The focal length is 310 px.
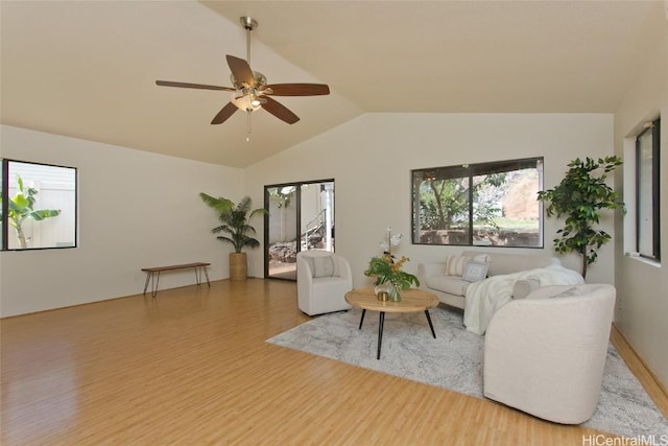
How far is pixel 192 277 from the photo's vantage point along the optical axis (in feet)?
22.1

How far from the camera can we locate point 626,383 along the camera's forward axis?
8.11 ft

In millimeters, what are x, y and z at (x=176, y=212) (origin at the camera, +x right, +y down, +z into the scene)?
(-3243, -215, 6383)

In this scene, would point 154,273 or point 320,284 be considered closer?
point 320,284

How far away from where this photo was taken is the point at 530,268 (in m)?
4.04

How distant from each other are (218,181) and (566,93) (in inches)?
255

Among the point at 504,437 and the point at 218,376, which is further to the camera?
the point at 218,376

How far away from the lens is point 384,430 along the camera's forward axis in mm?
1937

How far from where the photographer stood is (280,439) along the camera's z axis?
1.86m

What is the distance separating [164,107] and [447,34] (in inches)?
149

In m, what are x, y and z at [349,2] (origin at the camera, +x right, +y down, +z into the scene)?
(0.12, -1.73, 2.43)

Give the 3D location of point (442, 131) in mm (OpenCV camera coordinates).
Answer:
(1833, -1559, 5246)

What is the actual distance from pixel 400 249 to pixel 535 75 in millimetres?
3281

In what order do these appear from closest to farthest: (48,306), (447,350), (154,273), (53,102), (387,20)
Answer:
(387,20)
(447,350)
(53,102)
(48,306)
(154,273)

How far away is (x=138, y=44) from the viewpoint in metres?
3.13

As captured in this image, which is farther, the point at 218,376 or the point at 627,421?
the point at 218,376

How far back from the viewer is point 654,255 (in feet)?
9.66

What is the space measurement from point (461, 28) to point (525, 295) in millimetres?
2628

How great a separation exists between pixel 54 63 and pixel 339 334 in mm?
4170

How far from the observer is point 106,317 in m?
4.38

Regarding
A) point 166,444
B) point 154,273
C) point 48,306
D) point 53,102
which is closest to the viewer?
point 166,444

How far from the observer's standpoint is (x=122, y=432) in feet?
6.32

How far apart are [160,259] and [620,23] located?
7.09 metres
